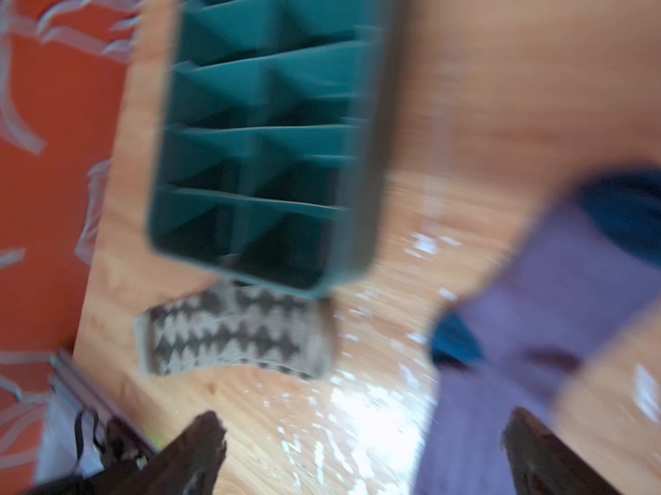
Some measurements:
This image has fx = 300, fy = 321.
toward the green compartment tray @ <267, 188>, the camera-relative depth direction for the sock @ <611, 245>: farther
With respect to the sock @ <611, 245>, the fingertips show up on the left side of the frame.
Moving the sock @ <611, 245> over to the green compartment tray @ <267, 188> requires a horizontal shift in the frame to the left.
